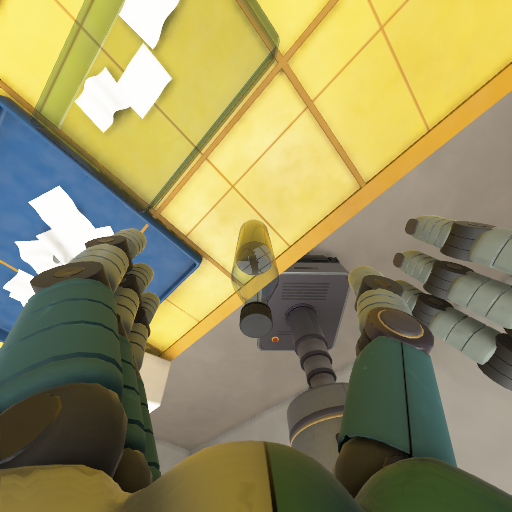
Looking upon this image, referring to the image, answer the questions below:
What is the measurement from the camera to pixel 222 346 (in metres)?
1.677

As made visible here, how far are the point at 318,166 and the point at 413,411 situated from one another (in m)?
0.420

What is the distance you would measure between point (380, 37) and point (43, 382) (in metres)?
0.552

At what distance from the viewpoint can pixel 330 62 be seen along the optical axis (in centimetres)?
33.1

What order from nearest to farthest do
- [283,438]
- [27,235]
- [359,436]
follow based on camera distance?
[359,436] < [27,235] < [283,438]

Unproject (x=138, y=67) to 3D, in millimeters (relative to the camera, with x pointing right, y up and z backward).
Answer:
(-203, 325, -325)

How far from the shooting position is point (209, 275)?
0.510 meters

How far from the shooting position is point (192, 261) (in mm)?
484

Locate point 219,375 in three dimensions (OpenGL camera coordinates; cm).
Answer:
(-35.8, -117.3, -184.7)

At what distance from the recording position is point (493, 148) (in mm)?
1051

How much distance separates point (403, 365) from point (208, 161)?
0.428 metres

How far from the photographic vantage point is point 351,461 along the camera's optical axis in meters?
0.065

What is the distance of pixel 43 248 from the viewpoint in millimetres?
458

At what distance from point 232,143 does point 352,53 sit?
254mm

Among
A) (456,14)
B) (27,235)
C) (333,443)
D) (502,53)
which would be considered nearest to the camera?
(456,14)

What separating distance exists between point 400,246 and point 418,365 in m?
1.517

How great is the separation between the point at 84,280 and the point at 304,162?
415 millimetres

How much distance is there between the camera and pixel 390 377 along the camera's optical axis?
85 mm

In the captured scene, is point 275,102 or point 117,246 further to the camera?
point 275,102

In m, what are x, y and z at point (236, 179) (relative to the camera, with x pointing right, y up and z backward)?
(-0.042, 0.166, -0.409)

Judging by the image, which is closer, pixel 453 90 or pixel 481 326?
pixel 481 326

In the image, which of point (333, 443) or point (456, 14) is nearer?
point (456, 14)

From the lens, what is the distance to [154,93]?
1.118 feet
